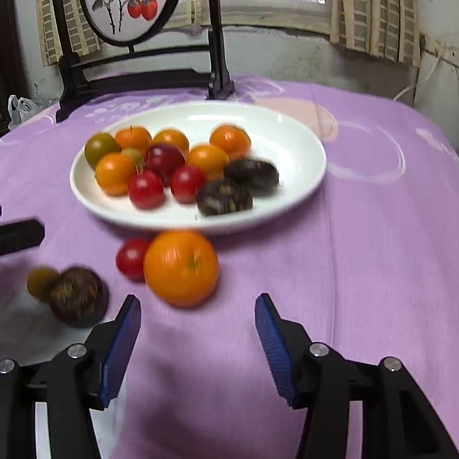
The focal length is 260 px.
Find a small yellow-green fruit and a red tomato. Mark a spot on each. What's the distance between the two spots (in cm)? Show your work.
Small yellow-green fruit: pixel (42, 282), depth ~ 15.8 cm
Red tomato: pixel (131, 259), depth ~ 16.6 cm
Gap across the image ~ 6.9 cm
Depth gap = 16.6 - 15.8 = 0.8 cm
Total distance = sqrt(gap across the image**2 + depth gap**2) = sqrt(6.9**2 + 0.8**2) = 6.9 cm
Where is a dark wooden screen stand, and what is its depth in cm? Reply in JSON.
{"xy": [145, 81], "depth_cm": 44.2}
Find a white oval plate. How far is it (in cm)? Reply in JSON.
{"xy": [297, 143], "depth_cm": 26.0}
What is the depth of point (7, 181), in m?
0.302
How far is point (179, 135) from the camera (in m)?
0.252
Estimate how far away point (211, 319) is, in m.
0.154
